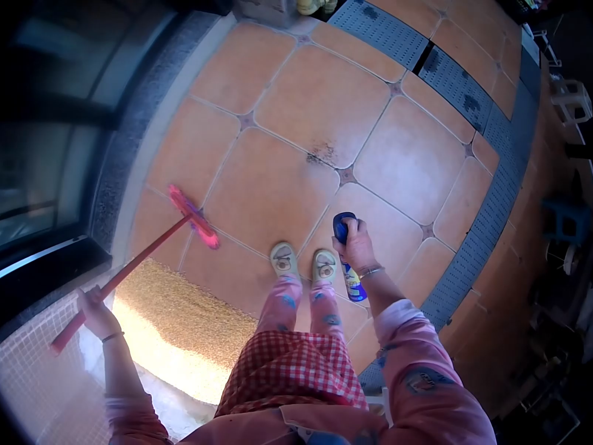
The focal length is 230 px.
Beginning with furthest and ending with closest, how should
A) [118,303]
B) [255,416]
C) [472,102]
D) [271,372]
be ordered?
[118,303] > [472,102] > [271,372] > [255,416]

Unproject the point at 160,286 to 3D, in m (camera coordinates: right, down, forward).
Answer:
(-0.777, 0.357, 1.099)

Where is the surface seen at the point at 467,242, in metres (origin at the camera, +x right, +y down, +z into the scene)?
(0.939, 0.109, 1.000)

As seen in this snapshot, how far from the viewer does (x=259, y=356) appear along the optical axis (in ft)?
1.789

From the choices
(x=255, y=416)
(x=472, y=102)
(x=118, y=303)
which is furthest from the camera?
(x=118, y=303)

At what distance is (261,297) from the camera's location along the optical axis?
3.649ft

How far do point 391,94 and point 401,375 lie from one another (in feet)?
3.503

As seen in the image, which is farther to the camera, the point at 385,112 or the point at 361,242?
the point at 385,112

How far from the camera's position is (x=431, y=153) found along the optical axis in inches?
36.79

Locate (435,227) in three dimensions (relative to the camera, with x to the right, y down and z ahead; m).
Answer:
(0.697, 0.026, 0.997)

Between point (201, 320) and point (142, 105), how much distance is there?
1.147 m

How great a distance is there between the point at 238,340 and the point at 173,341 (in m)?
0.486

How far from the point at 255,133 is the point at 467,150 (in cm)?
107.6

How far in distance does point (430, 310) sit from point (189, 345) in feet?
4.913

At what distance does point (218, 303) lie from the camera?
1.106m

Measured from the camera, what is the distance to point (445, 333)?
3.721ft

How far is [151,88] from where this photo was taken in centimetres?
74.0

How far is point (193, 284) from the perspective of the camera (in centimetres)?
109.6

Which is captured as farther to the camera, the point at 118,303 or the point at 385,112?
the point at 118,303

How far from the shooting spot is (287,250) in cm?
99.8

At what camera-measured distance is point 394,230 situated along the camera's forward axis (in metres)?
1.014

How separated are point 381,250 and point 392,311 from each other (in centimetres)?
73.2
